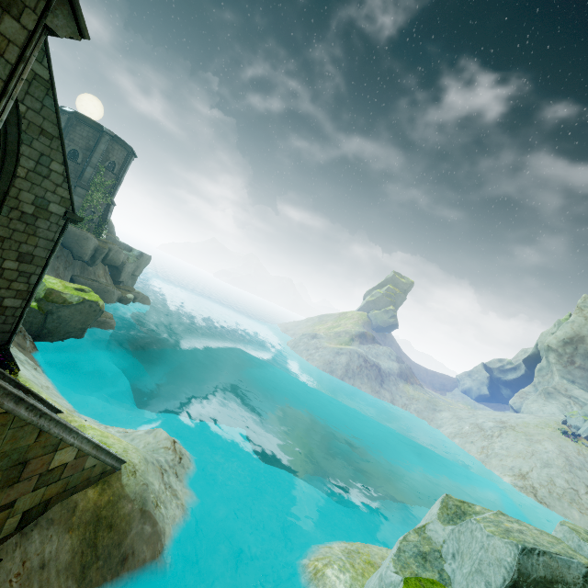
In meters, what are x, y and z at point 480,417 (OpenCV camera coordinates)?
(23.71, 15.67, 37.28)

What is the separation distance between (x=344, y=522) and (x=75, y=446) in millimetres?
11156

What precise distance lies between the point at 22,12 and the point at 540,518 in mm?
39309

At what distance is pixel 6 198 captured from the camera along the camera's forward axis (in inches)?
325

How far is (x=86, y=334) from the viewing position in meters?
20.0

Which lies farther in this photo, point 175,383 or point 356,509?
point 175,383

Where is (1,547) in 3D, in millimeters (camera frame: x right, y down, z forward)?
(-5171, 4473, 5195)

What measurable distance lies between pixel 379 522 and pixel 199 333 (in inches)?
2167

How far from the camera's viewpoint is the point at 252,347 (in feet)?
184

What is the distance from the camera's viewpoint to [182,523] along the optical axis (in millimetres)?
8531

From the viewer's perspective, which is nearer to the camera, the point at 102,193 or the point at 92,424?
the point at 92,424

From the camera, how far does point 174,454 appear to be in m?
10.5

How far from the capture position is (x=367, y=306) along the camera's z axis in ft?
242

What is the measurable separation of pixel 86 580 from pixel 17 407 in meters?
4.27

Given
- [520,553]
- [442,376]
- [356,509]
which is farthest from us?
[442,376]

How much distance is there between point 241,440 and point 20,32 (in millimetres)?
15749

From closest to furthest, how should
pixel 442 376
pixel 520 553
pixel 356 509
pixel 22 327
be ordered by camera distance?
pixel 520 553
pixel 22 327
pixel 356 509
pixel 442 376

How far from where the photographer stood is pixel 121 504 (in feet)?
22.7

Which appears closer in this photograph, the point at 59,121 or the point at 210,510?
the point at 59,121

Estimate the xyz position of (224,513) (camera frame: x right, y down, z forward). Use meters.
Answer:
(-2.34, 7.39, 9.92)

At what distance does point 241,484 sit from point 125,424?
5302 millimetres

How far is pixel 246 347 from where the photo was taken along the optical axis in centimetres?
5566

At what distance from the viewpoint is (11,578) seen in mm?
5125
